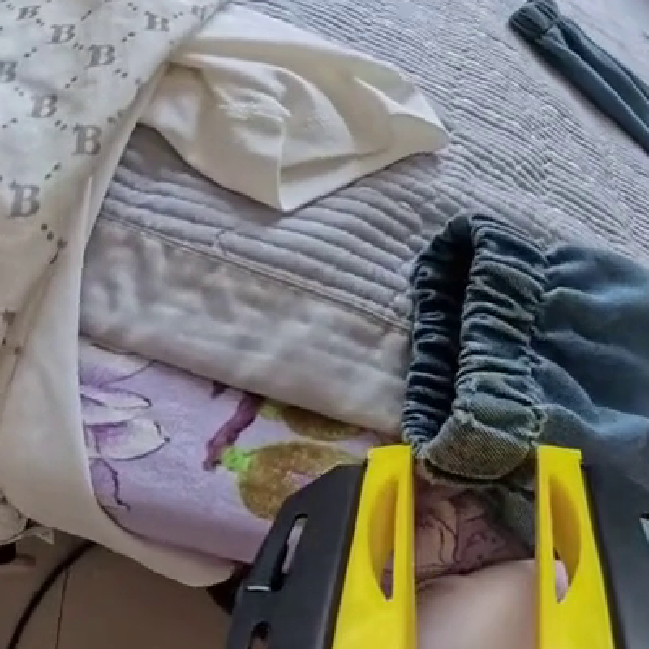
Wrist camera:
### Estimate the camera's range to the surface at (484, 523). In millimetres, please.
Approximately 211 millimetres.

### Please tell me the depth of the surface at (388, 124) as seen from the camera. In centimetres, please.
Approximately 26.6 centimetres.

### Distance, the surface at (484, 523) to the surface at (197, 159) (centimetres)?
Estimated: 24.6 centimetres.

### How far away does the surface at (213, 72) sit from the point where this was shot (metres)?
It's roughly 0.249 metres from the lens.

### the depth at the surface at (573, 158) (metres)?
The camera is 0.380 metres from the surface at (573, 158).

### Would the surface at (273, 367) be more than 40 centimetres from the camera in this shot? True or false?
False

